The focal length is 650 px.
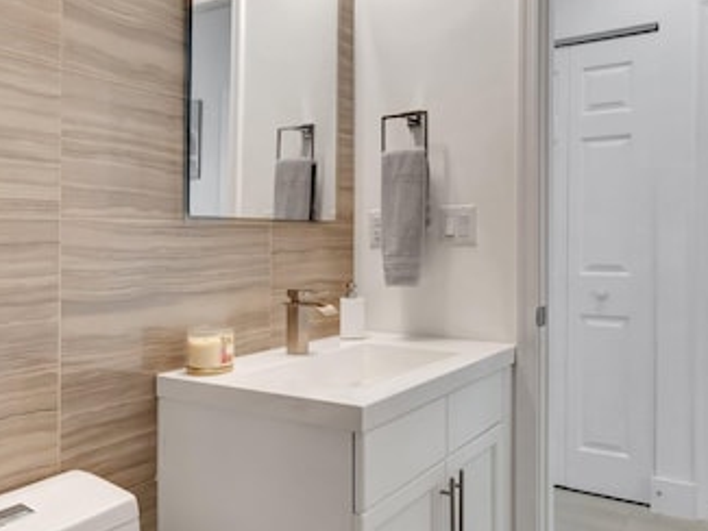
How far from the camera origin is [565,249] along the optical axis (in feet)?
8.91

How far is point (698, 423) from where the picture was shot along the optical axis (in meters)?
2.39

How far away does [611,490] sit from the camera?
2617mm

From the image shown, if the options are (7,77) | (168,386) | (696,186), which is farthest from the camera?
(696,186)

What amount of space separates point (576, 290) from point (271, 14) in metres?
1.68

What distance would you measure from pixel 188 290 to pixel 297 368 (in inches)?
12.6

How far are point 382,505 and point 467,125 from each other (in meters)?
1.07

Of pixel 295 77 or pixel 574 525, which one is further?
pixel 574 525

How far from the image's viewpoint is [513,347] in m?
1.72

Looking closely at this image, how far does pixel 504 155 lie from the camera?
1.76 m

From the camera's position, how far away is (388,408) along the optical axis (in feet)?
4.02

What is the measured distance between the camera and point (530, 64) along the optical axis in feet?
5.59

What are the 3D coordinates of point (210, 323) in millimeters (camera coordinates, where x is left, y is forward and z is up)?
(339, 1607, -137)

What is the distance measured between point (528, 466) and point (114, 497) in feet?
3.42

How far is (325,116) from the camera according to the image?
6.33ft

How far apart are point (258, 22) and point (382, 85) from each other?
439 mm

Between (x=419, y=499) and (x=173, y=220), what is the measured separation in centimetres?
81

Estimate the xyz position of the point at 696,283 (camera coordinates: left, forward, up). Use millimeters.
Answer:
(-1303, 2378, -70)

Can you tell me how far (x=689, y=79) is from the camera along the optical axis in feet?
7.72

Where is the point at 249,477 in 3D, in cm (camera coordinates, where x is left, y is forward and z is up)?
(20, 131, -41)

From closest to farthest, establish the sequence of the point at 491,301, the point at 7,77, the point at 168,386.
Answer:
1. the point at 7,77
2. the point at 168,386
3. the point at 491,301

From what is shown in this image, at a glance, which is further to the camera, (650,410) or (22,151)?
(650,410)
